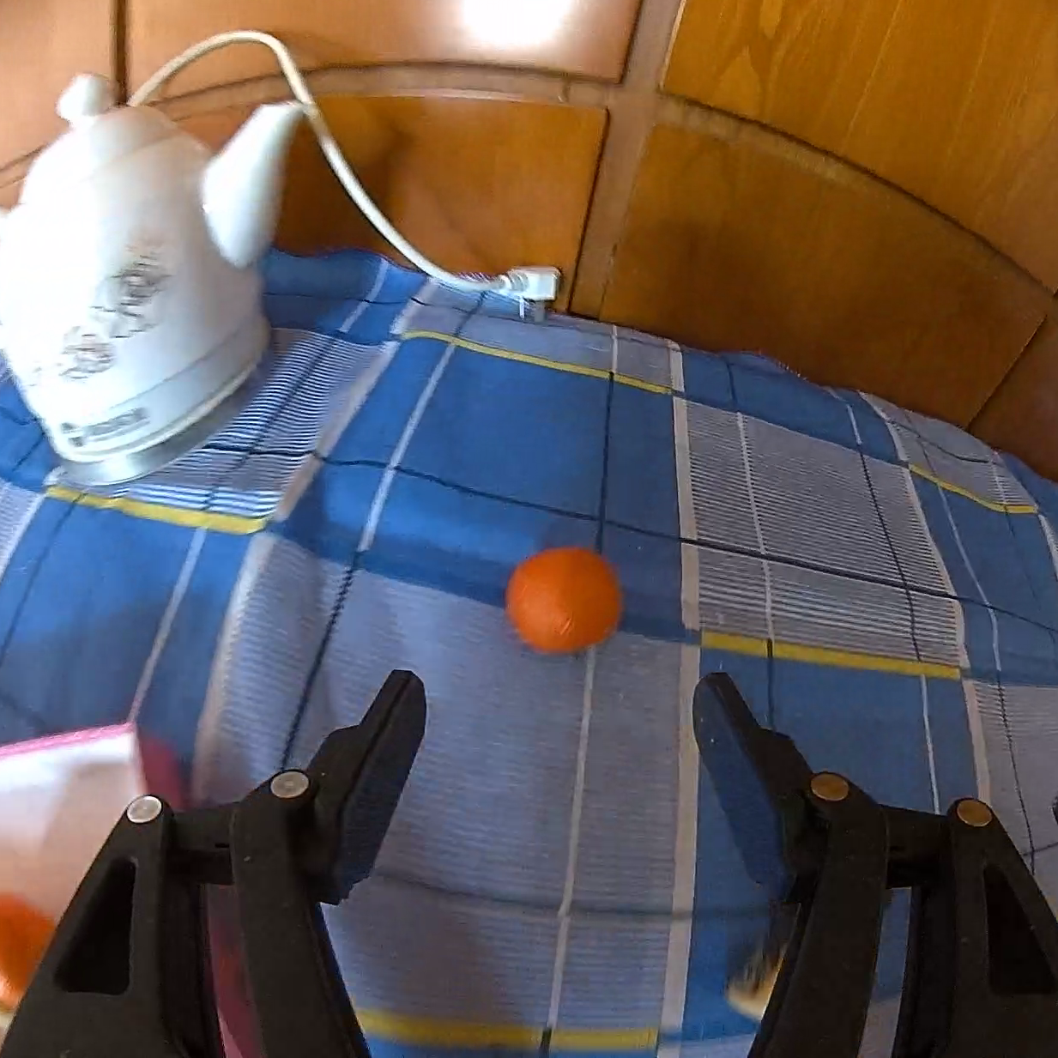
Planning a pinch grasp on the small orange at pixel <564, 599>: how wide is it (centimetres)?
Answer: About 3.8cm
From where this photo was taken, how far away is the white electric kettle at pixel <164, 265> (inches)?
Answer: About 5.9in
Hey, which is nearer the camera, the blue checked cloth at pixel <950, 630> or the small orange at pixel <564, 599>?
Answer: The small orange
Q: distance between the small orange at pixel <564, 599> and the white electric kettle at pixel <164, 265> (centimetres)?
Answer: About 21.1cm
